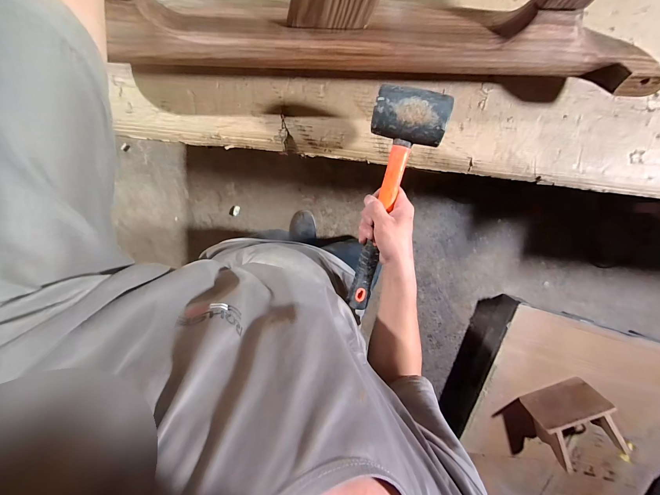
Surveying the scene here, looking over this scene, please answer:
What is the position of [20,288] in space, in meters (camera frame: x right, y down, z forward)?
(-0.121, 0.016, 0.110)

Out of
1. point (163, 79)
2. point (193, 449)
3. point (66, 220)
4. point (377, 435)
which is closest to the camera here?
point (66, 220)

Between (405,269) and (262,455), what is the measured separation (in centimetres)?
32.4

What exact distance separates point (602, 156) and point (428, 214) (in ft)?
2.832

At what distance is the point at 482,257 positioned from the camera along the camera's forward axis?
1473mm

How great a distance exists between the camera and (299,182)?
137.1cm

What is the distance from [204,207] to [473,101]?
1.257 m

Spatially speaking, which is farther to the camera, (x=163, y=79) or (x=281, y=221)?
(x=281, y=221)

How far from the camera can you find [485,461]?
1.585 m

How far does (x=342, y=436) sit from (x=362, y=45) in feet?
1.638

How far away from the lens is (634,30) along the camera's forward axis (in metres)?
0.505

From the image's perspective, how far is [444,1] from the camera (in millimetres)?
494

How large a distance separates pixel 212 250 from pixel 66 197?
430 millimetres

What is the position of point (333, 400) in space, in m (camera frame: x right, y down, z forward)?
(0.003, 0.116, 0.213)

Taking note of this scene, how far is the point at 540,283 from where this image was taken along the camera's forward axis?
150.4 cm

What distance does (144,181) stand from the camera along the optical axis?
138.1 cm

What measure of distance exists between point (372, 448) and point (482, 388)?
5.135 feet

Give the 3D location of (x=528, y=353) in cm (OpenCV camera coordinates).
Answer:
(98.6, 52.9, 140.0)

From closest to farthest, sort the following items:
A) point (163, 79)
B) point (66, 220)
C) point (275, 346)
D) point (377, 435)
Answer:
point (66, 220) → point (377, 435) → point (275, 346) → point (163, 79)

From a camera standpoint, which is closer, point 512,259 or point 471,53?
point 471,53

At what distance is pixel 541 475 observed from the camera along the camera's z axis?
1.572 meters

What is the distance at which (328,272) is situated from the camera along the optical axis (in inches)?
20.76

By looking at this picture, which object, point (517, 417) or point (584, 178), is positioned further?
point (517, 417)
